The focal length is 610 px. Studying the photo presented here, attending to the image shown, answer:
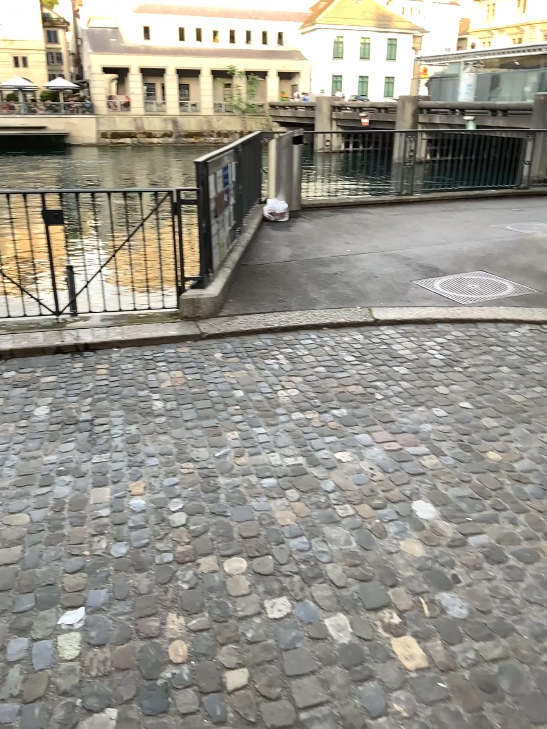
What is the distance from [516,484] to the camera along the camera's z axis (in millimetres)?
2674

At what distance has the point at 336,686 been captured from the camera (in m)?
1.71

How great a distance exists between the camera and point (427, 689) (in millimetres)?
1692

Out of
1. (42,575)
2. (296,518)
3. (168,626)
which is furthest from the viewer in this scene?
(296,518)

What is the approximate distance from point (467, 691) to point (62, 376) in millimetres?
3094

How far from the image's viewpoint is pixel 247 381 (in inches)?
151

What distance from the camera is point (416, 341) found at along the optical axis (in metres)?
4.49

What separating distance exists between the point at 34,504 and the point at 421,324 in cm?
329

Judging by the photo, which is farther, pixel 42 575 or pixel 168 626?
pixel 42 575

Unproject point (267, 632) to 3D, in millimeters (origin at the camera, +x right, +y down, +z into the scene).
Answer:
(-21, 843, 1899)

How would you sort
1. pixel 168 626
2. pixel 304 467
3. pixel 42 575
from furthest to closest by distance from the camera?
1. pixel 304 467
2. pixel 42 575
3. pixel 168 626

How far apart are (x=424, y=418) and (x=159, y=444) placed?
142cm

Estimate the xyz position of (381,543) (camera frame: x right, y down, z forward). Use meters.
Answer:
(0.41, 0.69, 2.30)

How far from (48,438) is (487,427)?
2286 mm

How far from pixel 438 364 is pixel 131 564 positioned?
8.33 ft

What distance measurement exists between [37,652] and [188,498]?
906 millimetres

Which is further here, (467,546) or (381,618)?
(467,546)

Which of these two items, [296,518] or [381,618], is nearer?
[381,618]

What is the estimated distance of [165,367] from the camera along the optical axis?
4.10 meters

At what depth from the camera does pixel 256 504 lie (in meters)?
2.58

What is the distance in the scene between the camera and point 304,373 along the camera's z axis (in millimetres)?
3961

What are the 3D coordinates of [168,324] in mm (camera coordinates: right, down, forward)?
(-851, -301, 4859)

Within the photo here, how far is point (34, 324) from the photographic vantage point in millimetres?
4766
